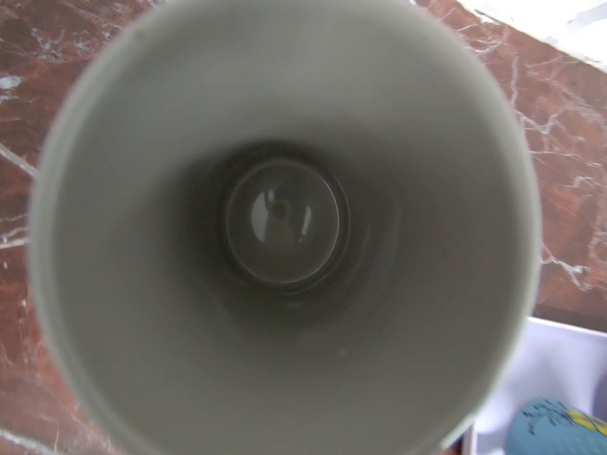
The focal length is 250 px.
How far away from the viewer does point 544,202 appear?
0.828 feet

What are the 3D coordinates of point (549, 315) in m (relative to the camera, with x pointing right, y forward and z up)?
(0.224, 0.239, -0.075)

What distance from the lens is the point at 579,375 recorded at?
23.5 cm

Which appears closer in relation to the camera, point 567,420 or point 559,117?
point 567,420

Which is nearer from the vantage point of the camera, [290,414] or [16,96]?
[290,414]

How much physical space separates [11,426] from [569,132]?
496mm

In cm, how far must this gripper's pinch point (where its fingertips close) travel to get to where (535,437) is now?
22.3

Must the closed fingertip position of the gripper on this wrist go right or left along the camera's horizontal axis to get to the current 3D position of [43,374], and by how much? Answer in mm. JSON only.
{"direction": "left", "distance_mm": 145}

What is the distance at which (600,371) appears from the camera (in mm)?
242

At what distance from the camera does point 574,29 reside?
29.8cm

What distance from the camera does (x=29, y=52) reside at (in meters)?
0.16

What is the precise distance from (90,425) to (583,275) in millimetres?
414

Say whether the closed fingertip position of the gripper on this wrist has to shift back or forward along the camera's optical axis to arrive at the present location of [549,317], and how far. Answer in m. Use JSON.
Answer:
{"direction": "forward", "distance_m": 0.144}

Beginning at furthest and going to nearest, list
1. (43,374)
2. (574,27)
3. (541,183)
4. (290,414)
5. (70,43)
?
(574,27)
(541,183)
(70,43)
(43,374)
(290,414)

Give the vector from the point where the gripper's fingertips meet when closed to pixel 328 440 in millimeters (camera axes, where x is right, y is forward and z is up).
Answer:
(8, -41, 9)

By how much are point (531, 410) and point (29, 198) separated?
0.39 meters

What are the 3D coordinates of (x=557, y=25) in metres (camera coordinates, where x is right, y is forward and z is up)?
(0.289, 0.299, 0.215)

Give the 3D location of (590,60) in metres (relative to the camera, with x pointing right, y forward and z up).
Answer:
(0.332, 0.304, 0.180)

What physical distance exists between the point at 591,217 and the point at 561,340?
0.408 ft

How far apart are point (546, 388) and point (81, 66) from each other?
0.42 m

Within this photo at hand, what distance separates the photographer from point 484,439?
0.668 ft

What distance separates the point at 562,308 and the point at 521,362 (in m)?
0.07

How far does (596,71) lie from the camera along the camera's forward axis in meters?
0.29

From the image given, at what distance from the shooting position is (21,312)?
0.14 m

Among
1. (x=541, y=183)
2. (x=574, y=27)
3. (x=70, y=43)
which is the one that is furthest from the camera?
(x=574, y=27)

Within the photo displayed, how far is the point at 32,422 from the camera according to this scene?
5.44 inches

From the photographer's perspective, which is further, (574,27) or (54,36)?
(574,27)
